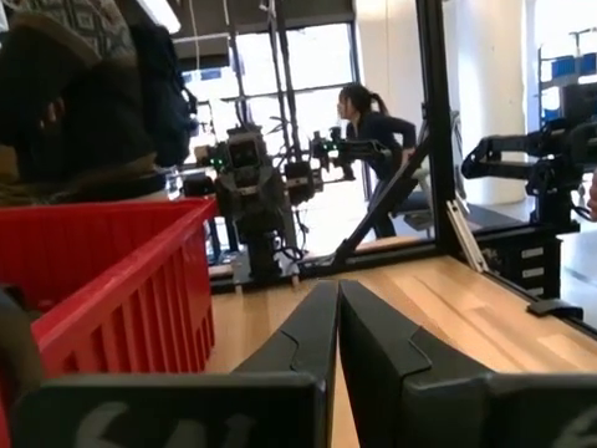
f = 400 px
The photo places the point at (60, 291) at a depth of 23 inches.
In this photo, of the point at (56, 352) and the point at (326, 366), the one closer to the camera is the point at (326, 366).
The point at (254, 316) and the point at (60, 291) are 11 inches apart.
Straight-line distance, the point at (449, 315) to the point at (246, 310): 13 inches.
